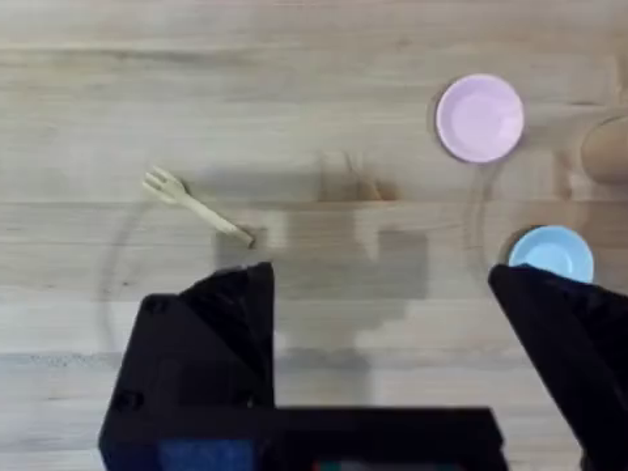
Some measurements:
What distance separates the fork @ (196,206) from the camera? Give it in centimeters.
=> 42.6 cm
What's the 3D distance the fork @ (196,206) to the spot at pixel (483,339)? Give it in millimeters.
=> 294 mm
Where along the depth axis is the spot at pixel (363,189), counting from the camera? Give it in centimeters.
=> 44.4 cm
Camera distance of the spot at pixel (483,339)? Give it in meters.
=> 0.461 m
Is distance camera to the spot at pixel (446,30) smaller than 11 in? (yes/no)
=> no
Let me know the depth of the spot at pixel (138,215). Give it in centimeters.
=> 42.1 cm
